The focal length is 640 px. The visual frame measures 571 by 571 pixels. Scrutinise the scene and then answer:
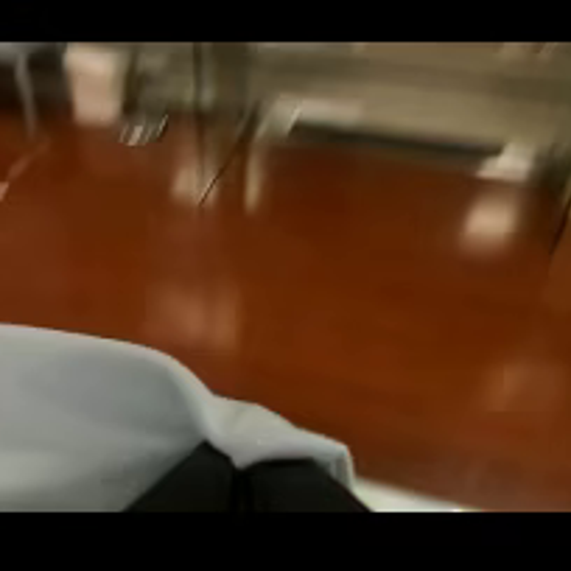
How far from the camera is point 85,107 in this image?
2.525 meters

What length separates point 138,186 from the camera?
219.6 centimetres

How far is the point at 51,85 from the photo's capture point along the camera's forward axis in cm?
248.4

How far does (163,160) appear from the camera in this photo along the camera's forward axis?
91.61 inches

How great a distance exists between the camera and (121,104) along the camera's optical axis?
2509mm

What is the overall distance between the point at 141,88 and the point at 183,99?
0.557 ft

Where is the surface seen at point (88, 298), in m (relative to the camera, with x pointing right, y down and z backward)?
(-0.547, 0.034, -1.749)

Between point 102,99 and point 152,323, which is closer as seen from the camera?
point 152,323

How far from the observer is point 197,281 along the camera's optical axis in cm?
181.3

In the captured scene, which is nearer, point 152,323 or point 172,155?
point 152,323

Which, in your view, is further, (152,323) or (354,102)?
(354,102)

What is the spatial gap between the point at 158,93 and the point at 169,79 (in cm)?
7.7

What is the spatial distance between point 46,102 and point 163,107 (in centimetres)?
47.6

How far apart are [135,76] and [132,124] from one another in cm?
17.8

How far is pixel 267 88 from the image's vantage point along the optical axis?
7.786 feet

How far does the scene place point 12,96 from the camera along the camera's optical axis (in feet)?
8.175

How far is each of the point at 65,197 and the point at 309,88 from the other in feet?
3.082

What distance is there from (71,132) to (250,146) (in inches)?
27.95

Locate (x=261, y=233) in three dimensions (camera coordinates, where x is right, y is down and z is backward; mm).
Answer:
(-73, -158, -1968)

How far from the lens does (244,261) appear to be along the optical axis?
1875mm

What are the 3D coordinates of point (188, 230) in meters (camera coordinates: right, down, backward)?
(-0.302, -0.171, -1.998)
